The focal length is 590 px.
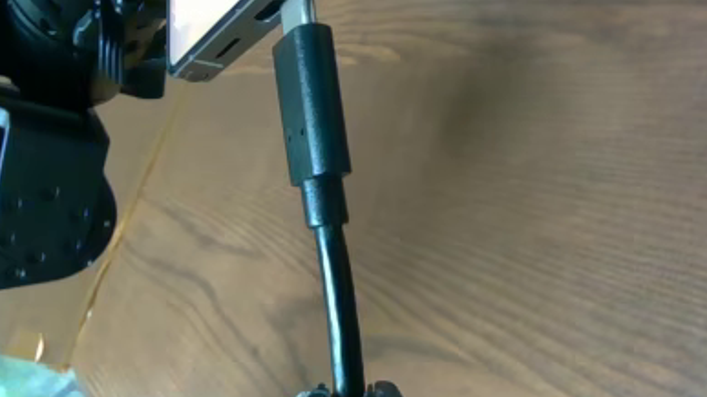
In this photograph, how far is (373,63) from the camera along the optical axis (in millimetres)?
481

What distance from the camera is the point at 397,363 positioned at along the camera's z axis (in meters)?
0.34

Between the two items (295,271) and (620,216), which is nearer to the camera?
(620,216)

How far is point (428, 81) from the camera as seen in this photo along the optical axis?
41.5 cm

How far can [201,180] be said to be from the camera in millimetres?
675

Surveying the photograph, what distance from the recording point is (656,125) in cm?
27.0

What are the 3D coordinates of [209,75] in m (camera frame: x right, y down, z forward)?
(-0.029, -0.024, 0.118)

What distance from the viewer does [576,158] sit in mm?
297

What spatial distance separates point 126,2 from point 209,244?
1.451 ft

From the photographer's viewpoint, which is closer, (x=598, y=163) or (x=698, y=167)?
(x=698, y=167)

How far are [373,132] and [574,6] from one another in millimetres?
163

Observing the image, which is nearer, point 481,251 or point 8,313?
point 481,251

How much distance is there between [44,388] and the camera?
0.82 m

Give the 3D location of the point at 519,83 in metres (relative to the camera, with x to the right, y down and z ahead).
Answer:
(0.095, -0.066, 0.347)

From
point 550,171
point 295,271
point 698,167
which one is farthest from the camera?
point 295,271

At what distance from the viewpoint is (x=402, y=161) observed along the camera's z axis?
0.40 metres

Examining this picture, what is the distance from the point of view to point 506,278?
0.30 metres

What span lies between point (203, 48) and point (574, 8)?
11.20 inches

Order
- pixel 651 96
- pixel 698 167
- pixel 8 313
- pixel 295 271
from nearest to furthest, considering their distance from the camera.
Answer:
pixel 698 167, pixel 651 96, pixel 295 271, pixel 8 313

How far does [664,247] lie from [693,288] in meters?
0.02

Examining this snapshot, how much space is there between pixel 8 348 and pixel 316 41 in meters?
0.88

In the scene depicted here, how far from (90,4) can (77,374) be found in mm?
728

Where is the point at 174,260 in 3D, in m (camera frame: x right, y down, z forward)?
(-0.200, 0.069, 0.654)
